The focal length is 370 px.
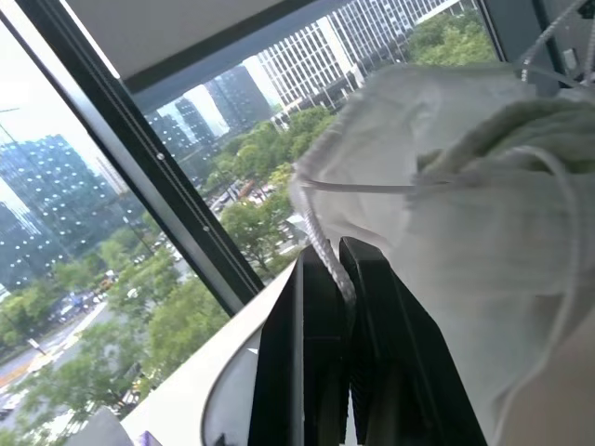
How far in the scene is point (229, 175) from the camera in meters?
1.00

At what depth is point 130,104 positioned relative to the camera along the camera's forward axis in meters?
0.78

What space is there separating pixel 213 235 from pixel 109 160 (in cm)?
29.8

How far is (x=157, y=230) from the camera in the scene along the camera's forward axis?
3.129 ft

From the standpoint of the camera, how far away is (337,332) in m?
0.07

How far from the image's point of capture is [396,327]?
0.07 m

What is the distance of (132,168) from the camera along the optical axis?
2.723 ft

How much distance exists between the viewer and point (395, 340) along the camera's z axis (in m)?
0.06

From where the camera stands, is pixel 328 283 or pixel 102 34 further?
pixel 102 34

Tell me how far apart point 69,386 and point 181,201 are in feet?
1.85

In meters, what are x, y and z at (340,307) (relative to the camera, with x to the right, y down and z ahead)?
(0.008, 0.016, 0.071)

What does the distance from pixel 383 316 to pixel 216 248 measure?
89.6 centimetres

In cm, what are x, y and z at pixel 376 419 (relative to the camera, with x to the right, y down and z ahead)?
(1.3, 3.4, 6.2)

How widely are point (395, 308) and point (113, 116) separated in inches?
33.55

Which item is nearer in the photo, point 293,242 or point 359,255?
point 359,255

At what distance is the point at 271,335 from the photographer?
0.07m

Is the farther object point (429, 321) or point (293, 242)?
point (293, 242)

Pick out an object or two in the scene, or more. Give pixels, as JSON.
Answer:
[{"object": "white cord", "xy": [321, 243]}]
